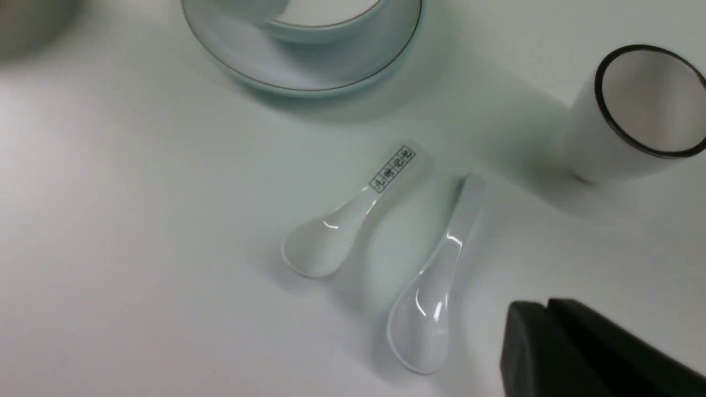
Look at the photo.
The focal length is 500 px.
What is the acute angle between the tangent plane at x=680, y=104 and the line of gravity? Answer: about 43 deg
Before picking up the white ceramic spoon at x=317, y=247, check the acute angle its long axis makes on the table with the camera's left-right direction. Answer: about 47 deg
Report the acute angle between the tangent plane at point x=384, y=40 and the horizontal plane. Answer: about 11 deg
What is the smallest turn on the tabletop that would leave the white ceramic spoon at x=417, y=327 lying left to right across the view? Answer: about 72 deg
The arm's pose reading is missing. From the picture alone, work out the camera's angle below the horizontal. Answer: about 68 deg
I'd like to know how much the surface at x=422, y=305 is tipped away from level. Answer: about 0 deg
